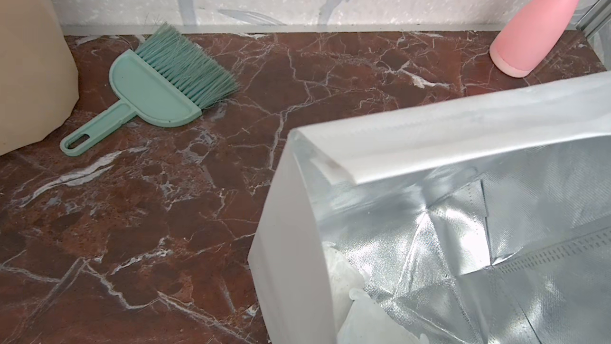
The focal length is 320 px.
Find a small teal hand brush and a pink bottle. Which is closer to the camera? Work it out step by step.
Small teal hand brush: pixel (169, 81), depth: about 39.7 cm
Pink bottle: pixel (523, 43), depth: about 51.9 cm
Compare the depths: 39.7 < 51.9
Closer: small teal hand brush
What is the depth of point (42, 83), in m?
0.302
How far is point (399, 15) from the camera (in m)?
0.567
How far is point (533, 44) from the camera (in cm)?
51.5
